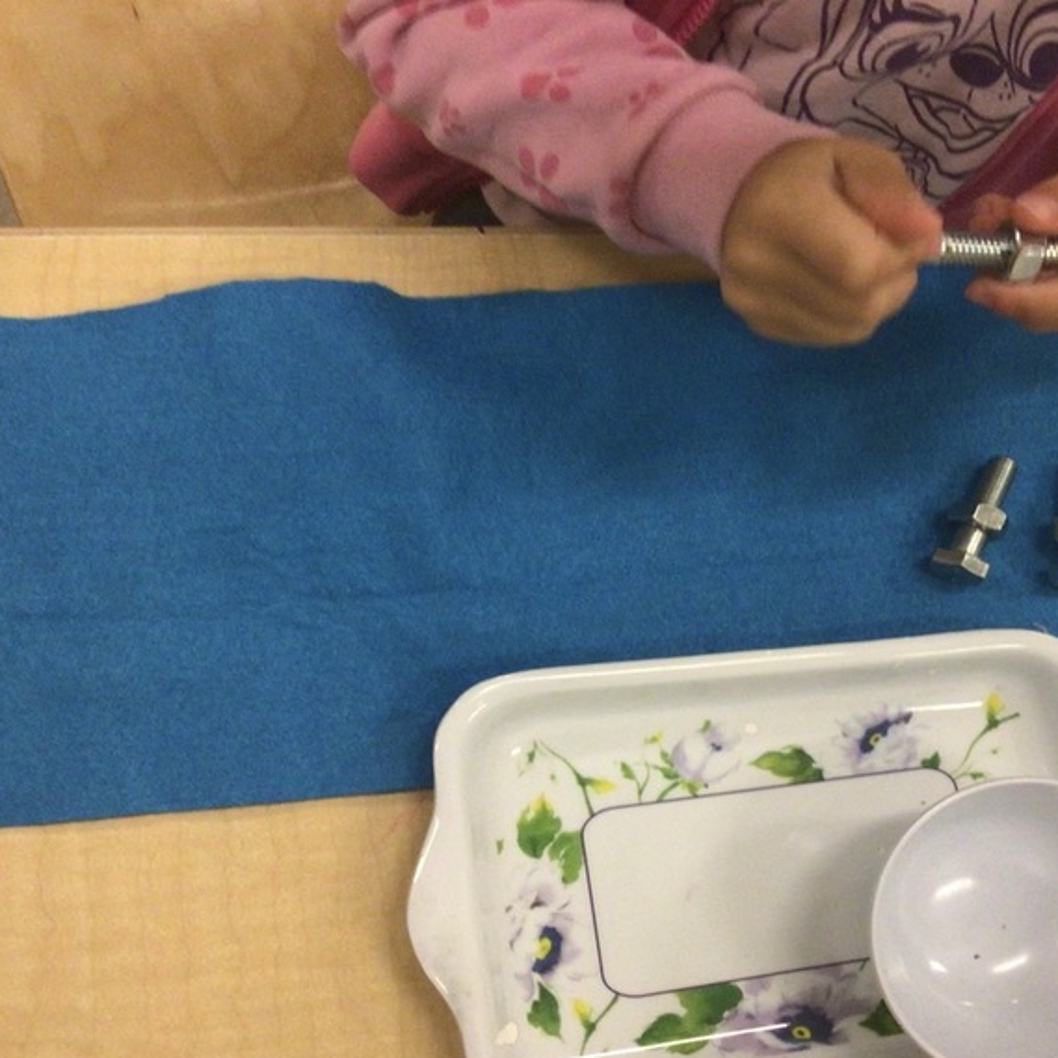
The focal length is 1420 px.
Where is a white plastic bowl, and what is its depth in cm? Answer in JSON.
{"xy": [1032, 936], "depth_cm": 53.9}
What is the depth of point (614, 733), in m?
0.553
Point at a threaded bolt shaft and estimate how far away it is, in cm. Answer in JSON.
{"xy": [993, 250], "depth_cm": 50.7}
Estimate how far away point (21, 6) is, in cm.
59.9
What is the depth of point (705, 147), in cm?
50.8
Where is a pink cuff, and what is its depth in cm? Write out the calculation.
Position in the image: (707, 168)
Endpoints: (649, 233), (761, 106)
Span in pixels = √((761 - 649)² + (233 - 106)²) = 169 px
Physical span ≈ 6.0 cm
Distance = focal length × physical span / span in pixels = 1420 × 6.0 / 169 = 50.4 cm
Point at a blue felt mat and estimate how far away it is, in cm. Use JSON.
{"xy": [555, 523], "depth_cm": 57.2}
